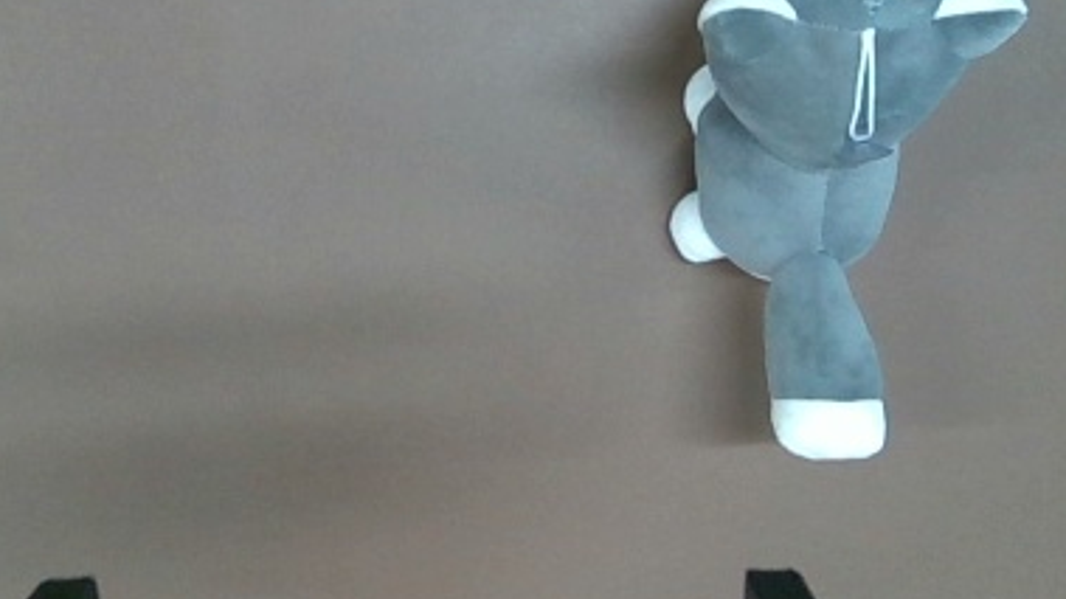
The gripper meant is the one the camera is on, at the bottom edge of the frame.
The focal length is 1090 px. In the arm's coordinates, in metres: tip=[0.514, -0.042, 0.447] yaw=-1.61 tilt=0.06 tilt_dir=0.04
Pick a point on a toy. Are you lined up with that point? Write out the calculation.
Toy: pixel (842, 26)
Where the gripper would land: (474, 257)
Offset right in the picture ≈ 0.159 m
Offset up in the picture ≈ 0.113 m
Picture right, in the arm's axes = (cos(yaw), sin(yaw)) = (cos(-1.61), sin(-1.61)) = (-0.039, -0.999)
Picture up, in the arm's axes = (-sin(yaw), cos(yaw)) = (0.999, -0.039)
Move = offset right × picture right + offset up × picture up = 0.159 × (-0.039, -0.999) + 0.113 × (0.999, -0.039) = (0.107, -0.163) m
Goal = tip + move = (0.514, -0.042) + (0.107, -0.163) = (0.621, -0.205) m
Distance to move = √(0.107² + (-0.163)²) = 0.195 m
Lined up (within 0.02 m)? 0.195 ≥ 0.02, so no
